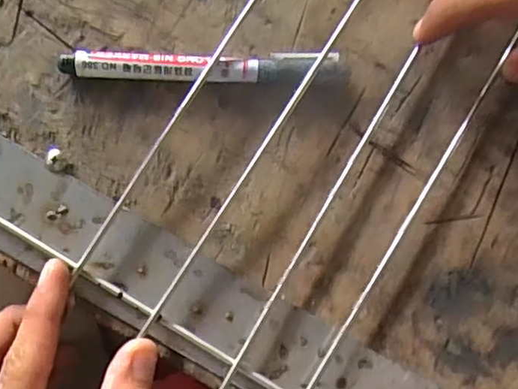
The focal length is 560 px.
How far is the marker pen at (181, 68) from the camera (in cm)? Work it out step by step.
Opposite edges: (56, 65), (339, 66)
Physical size across the line of sight ~ 13.3 cm
Apparent size = sqrt((339 - 56)**2 + (66 - 65)**2) = 283 px
Depth = focal length * physical size / apparent size = 560 * 13.3 / 283 = 26.3 cm
